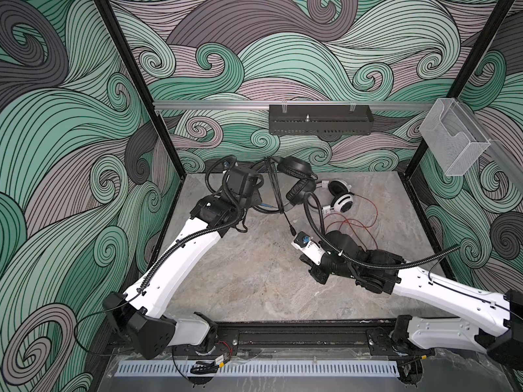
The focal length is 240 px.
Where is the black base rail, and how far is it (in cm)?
(382, 334), 76.2 cm
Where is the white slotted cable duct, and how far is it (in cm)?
(150, 370), 70.2 cm
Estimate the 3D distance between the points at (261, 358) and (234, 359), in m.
0.08
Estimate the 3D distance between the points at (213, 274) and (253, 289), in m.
0.17
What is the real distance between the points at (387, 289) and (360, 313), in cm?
38.0
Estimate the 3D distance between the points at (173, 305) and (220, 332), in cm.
19.8
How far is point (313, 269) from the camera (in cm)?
61.3
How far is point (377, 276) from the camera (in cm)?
48.8
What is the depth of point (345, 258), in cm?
50.4
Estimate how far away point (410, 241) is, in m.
1.00
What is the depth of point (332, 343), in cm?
75.6
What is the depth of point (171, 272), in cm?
42.2
